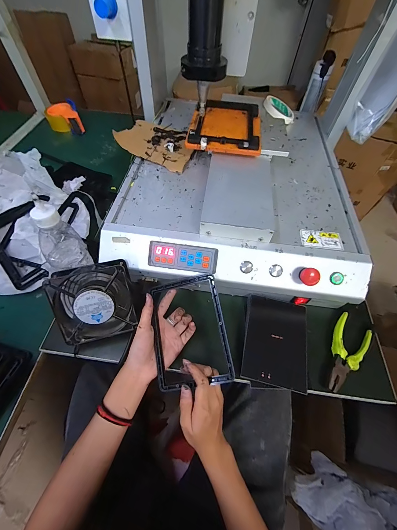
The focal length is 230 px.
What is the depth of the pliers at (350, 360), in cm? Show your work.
Edge pixels: (367, 330), (336, 392)
Physical span across the line of sight ≈ 12.0 cm
Apparent span = √((367 - 336)² + (392 - 330)²) = 69 px
Depth = focal length · physical span / apparent span = 230 · 12.0 / 69 = 40.0 cm
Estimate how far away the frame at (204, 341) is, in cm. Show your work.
Edge pixels: (173, 281), (192, 388)
Physical span across the line of sight ≈ 17.4 cm
Apparent span = √((192 - 173)² + (388 - 281)²) = 109 px
Depth = focal length · physical span / apparent span = 230 · 17.4 / 109 = 36.7 cm
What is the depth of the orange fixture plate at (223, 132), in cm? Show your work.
Edge pixels: (188, 129), (260, 129)
Physical span across the line of sight ≈ 16.0 cm
Apparent span = 260 - 188 = 72 px
Depth = focal length · physical span / apparent span = 230 · 16.0 / 72 = 51.1 cm
